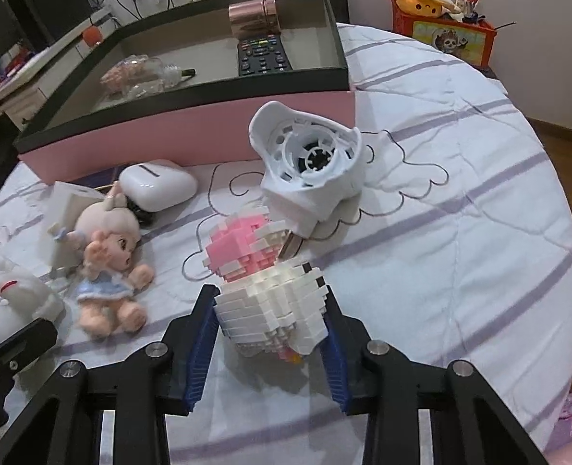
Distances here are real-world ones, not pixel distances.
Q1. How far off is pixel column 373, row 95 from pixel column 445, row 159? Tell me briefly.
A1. They're about 7.7 cm apart.

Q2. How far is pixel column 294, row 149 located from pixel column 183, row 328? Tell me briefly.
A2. 9.3 cm

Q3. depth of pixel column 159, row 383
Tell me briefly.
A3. Pixel column 159, row 383 sits about 6.7 cm away.

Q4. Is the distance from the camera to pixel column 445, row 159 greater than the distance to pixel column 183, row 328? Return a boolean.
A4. True

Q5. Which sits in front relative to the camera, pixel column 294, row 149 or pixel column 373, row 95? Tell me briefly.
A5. Pixel column 294, row 149 is nearer.

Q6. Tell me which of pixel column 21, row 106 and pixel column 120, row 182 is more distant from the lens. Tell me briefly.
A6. Pixel column 21, row 106.

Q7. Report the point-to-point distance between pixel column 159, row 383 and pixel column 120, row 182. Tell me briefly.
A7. Around 13.5 cm.

